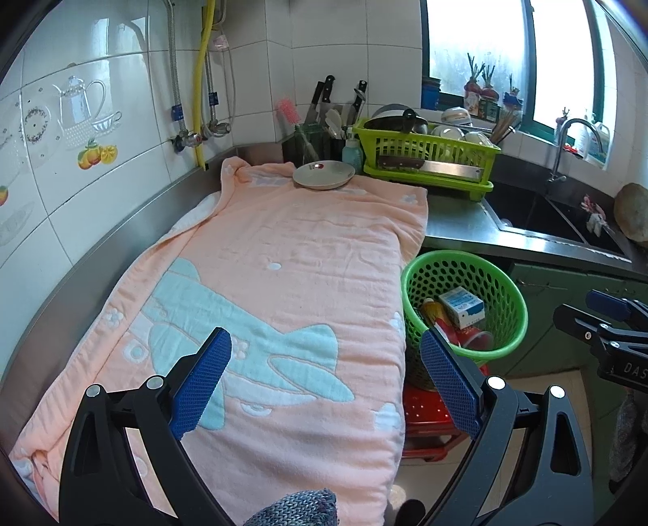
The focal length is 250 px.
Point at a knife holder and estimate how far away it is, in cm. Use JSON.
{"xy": [319, 142], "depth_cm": 78.7}
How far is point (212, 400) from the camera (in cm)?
24.5
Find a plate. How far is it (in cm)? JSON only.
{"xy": [324, 175], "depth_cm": 72.8}
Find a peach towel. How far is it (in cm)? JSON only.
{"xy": [283, 251], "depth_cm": 46.7}
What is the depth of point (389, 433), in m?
0.216
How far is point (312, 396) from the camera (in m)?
0.256
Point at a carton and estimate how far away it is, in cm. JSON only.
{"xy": [461, 310], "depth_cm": 44.2}
